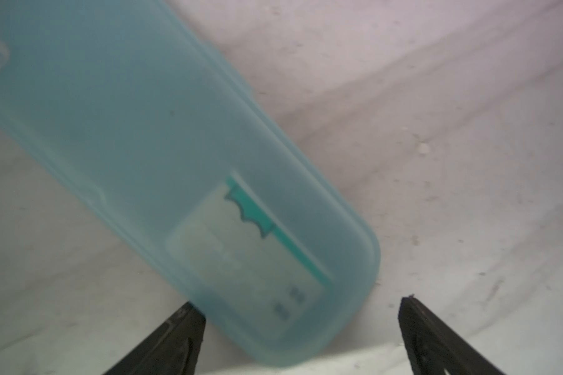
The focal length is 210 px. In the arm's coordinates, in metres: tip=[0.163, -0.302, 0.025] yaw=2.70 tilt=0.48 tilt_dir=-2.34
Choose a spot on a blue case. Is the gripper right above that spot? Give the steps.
Blue case: pixel (125, 104)
Going straight down, the gripper lands at: (291, 298)
Error right in the image ≈ -0.072 m
Error up in the image ≈ 0.083 m
Image right, in the arm's axes = (cos(yaw), sin(yaw)) = (cos(2.70), sin(2.70)) = (-0.904, 0.427)
Image up, in the arm's axes = (-sin(yaw), cos(yaw)) = (-0.427, -0.904)
Move = error right × image right + error up × image up = -0.072 × (-0.904, 0.427) + 0.083 × (-0.427, -0.904) = (0.030, -0.106) m
Goal = tip + move = (0.163, -0.302) + (0.030, -0.106) = (0.193, -0.408) m
Length of the move = √(0.030² + (-0.106)²) = 0.110 m
Lined up (within 0.02 m)? 0.110 ≥ 0.02, so no
